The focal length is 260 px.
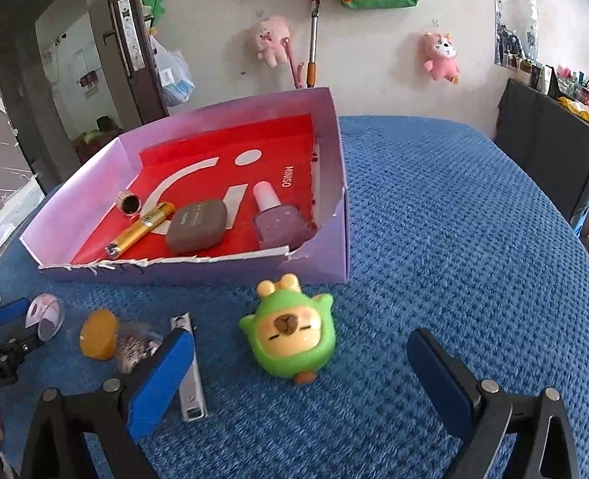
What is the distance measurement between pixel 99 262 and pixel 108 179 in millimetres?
225

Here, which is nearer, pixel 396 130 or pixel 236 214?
pixel 236 214

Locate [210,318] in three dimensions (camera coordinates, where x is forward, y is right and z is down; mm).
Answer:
(149, -52, 48)

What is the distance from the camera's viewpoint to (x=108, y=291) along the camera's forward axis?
0.178 metres

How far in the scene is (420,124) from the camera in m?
0.333

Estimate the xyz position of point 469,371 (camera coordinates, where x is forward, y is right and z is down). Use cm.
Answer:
(6.5, 5.9, 4.3)

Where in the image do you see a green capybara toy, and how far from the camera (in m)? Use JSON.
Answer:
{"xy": [292, 335], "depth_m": 0.104}

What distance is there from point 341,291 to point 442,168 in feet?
0.612

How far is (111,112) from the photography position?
3022 mm

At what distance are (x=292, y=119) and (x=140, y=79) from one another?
538 mm

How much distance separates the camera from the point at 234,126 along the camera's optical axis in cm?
30.2

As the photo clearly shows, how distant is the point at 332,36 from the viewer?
85.9 centimetres

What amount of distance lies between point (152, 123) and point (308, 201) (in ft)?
0.848

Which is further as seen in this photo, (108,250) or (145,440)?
(108,250)

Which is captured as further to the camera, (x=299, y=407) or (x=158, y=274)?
(x=158, y=274)

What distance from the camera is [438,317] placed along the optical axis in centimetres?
12.7

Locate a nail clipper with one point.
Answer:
(189, 375)

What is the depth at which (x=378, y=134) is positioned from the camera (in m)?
0.310

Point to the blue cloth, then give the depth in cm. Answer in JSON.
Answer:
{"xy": [469, 237], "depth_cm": 16.6}

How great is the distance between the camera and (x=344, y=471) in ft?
0.259

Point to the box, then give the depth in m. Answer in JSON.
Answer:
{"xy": [333, 253], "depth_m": 0.135}
